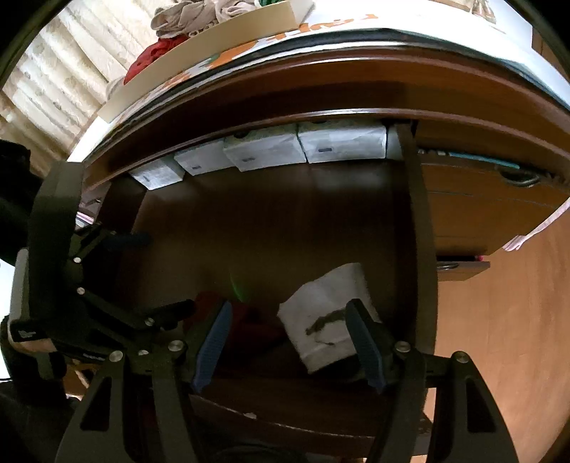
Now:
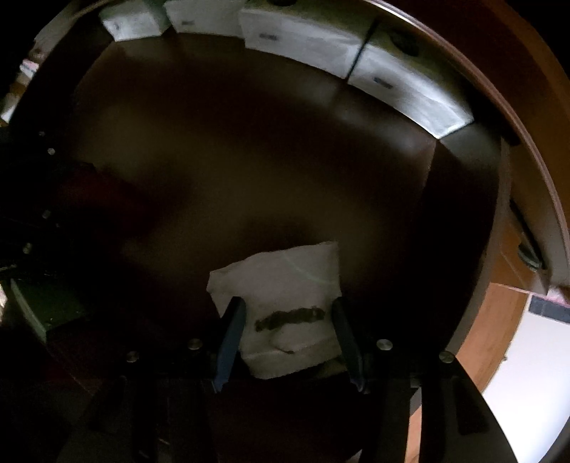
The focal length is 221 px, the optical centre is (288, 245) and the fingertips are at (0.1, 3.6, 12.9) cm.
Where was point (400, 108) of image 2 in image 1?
[348, 157]
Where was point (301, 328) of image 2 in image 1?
[337, 325]
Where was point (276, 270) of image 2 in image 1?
[317, 289]
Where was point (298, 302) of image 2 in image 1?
[332, 307]
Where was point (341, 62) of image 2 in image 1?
[296, 153]
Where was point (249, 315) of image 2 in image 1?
[302, 325]
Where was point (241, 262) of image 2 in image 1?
[295, 292]
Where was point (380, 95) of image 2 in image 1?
[331, 158]
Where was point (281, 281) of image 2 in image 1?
[321, 296]
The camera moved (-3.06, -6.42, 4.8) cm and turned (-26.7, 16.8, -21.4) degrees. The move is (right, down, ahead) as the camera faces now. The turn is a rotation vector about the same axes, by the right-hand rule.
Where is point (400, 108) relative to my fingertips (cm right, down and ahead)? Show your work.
Match in image 1: (348, 157)
Lens distortion: too large to triangulate
Depth ≈ 13.3 cm
Right of the camera ≈ 9.0 cm
Down from the camera ≈ -10.9 cm
Offset = (right, down, depth) − fingertips = (9.0, -10.9, 13.3) − (0.1, 3.6, 12.9) = (8.9, -14.5, 0.4) cm
Between the fingers? no
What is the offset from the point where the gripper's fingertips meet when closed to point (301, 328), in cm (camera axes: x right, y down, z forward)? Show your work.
Match in image 1: (337, 325)
Lens distortion: small
Corrected for the turn = (337, 325) rotated by (26.7, -16.8, 21.4) degrees = (259, 220)
Parallax in y = 220 − 328 = -108 px
Pixels from centre = 220 − 245 = -25 px
Depth = (focal length × move down − pixels from centre × move ahead) / parallax = (221 × (-6.42) − (-25) × 4.8) / (-108) = (-1418.82 − (-120)) / (-108) = -1298.82 / (-108) = 12.0 cm
Right of the camera ≈ 0.8 cm
Down from the camera ≈ 4.7 cm
Offset = (right, down, depth) − fingertips = (0.8, 4.7, 12.0) − (0.1, 3.6, 12.9) = (0.7, 1.1, -0.9) cm
Between the fingers? yes
